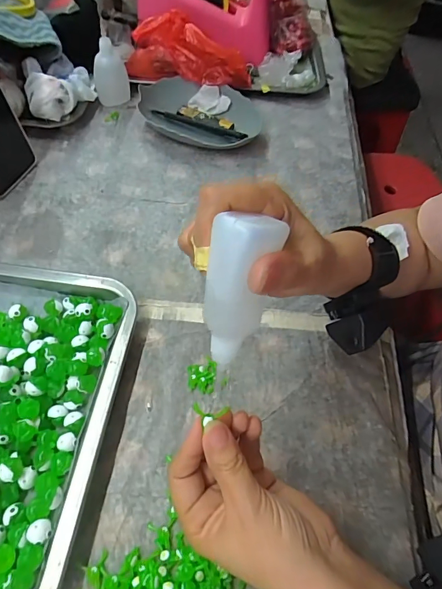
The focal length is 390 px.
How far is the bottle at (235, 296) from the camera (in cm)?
19.7
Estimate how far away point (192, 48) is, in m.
0.511
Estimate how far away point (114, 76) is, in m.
0.510
